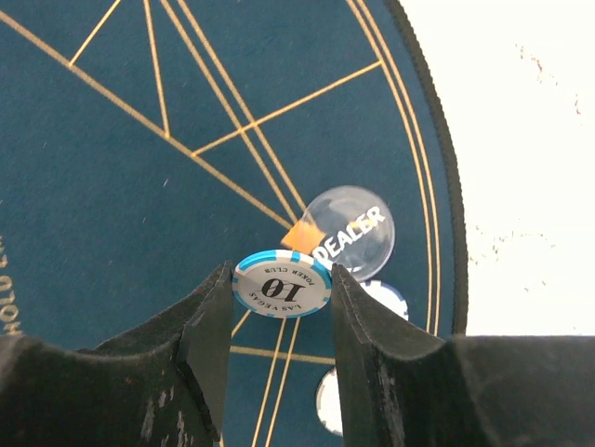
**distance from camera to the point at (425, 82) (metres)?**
Estimated at 0.198 metres.

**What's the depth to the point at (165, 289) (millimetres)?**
Around 188 millimetres.

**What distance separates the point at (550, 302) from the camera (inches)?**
Maybe 8.3 inches.

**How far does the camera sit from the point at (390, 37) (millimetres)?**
Its depth is about 195 millimetres.

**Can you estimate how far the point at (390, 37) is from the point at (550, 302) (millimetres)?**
It's about 177 millimetres.

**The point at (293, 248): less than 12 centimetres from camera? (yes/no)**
no

